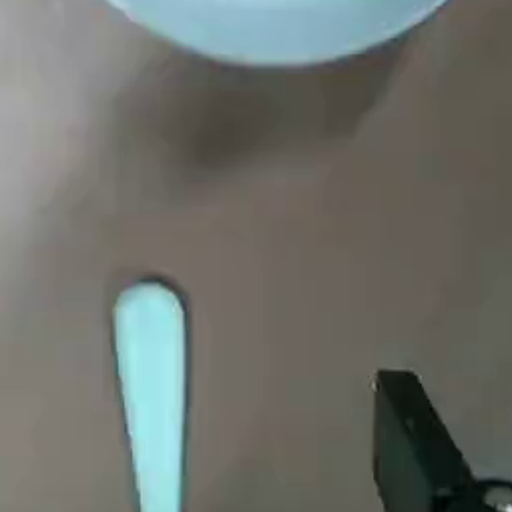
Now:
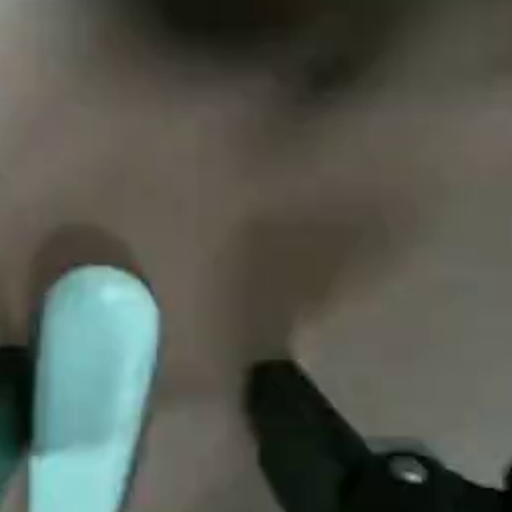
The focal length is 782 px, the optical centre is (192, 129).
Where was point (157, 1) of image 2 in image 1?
[135, 124]
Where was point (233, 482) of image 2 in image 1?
[240, 393]
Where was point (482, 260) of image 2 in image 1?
[348, 229]
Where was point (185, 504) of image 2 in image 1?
[215, 413]
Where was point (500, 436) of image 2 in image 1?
[386, 330]
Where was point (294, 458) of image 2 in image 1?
on the gripper
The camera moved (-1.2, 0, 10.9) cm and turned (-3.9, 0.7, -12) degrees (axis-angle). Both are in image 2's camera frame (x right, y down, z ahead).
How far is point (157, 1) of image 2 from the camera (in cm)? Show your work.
In image 1: (135, 124)
Lens distortion: small
With the camera's turn undone = (135, 124) rotated by (3.9, -0.7, 12) degrees = (133, 58)
Parallax in y = 58 - 1 = 57 px
Pixels from centre = 58 - 129 = -71 px
Depth = (focal length · move down - pixels from centre · move ahead) / parallax = (782 · 0 - (-71) · 10.9) / 57 = (0 - (-773.9)) / 57 = 773.9 / 57 = 13.6 cm
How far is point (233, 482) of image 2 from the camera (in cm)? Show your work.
In image 1: (240, 393)
Lens distortion: small
With the camera's turn undone = (240, 393) rotated by (3.9, -0.7, 12) degrees = (180, 338)
Parallax in y = 338 - 482 = -144 px
Pixels from centre = 338 - 129 = 209 px
Depth = (focal length · move down - pixels from centre · move ahead) / parallax = (782 · 0 - 209 · 10.9) / (-144) = (0 - 2278.1) / (-144) = -2278.1 / (-144) = 15.8 cm
